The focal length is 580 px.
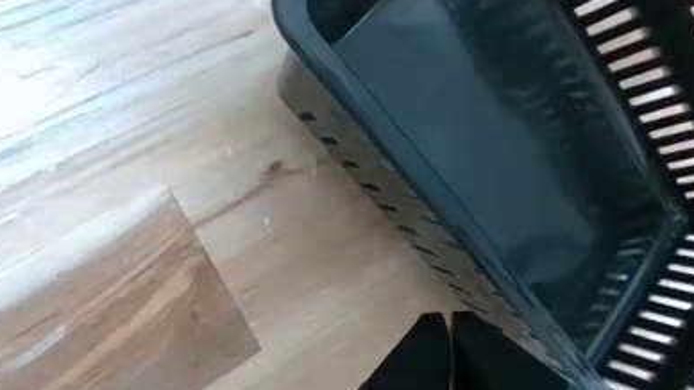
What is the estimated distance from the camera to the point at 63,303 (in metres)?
0.119

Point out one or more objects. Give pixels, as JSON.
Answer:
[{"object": "tilted black mesh basket", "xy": [585, 144]}]

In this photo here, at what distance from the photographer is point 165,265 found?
127 mm

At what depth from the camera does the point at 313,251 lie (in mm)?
142

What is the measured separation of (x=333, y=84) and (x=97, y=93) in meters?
0.061

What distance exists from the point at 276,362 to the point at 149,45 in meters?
0.076

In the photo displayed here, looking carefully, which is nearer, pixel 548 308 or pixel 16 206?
pixel 16 206

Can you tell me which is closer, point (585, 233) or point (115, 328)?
point (115, 328)

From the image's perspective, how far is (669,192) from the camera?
0.191m

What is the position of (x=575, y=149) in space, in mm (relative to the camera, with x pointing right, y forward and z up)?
(72, 178, 14)

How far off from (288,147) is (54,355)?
6.6 cm

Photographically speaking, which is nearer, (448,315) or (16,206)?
(16,206)

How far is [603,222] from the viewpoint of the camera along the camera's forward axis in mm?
183

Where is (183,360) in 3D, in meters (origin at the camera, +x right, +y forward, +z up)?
(-0.036, 0.128, -0.036)

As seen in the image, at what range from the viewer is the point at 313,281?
5.56 inches

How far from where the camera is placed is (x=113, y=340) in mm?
122

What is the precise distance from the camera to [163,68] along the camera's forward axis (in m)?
0.129

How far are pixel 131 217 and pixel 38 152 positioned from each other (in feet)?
0.068
